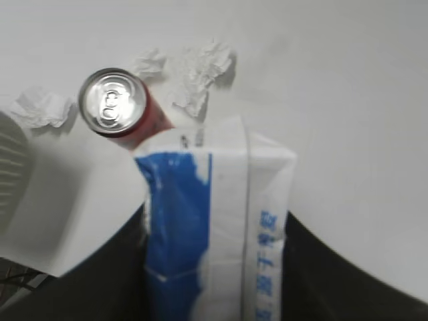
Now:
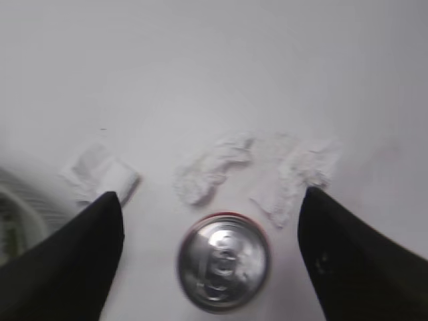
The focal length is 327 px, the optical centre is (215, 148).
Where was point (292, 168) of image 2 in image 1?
[197, 71]
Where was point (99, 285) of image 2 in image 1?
on the gripper
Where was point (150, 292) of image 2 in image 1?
[100, 190]
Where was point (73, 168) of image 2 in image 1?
[17, 101]
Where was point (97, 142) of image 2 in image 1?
[39, 84]
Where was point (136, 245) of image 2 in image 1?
[83, 157]
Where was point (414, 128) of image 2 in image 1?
[295, 24]
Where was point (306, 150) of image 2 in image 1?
[204, 52]
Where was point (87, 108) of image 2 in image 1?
[27, 59]
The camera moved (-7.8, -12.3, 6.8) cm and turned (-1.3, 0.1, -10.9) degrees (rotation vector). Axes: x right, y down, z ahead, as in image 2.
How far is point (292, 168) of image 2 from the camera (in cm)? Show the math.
Match in image 1: (197, 71)
Lens distortion: small
Without the rotation = (197, 71) rotated by (1.3, -0.1, 10.9) degrees = (212, 61)
Shift in y = 61 - 168 = -107 px
Pixels from centre = 61 - 148 = -87 px
Depth = (focal length * move down - pixels from centre * move ahead) / shift = (327 * (-12.3) - (-87) * 6.8) / (-107) = (-4022.1 - (-591.6)) / (-107) = -3430.5 / (-107) = 32.1 cm
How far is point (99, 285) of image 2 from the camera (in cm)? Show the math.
Match in image 1: it moves with the camera, so can't triangulate
Depth by eye ~ 10.0 cm
